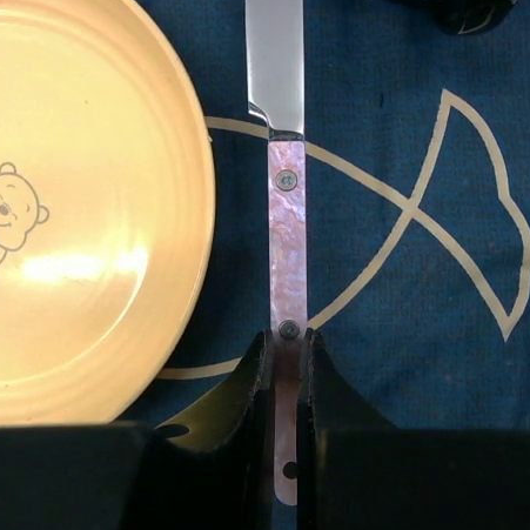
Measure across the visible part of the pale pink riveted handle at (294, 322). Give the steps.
Physical span ≈ 1.1 cm
Endpoints: (271, 322), (307, 322)
Apparent span = 307 − 271 = 36 px
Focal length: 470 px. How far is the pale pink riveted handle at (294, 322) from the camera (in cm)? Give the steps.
Depth = focal length × physical span ÷ apparent span = 470 × 1.1 ÷ 36 = 14.4 cm
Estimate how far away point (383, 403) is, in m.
0.18
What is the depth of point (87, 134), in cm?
18.5
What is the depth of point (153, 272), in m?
0.18
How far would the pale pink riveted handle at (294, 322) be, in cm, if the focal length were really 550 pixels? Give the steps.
Depth = focal length × physical span ÷ apparent span = 550 × 1.1 ÷ 36 = 16.8 cm
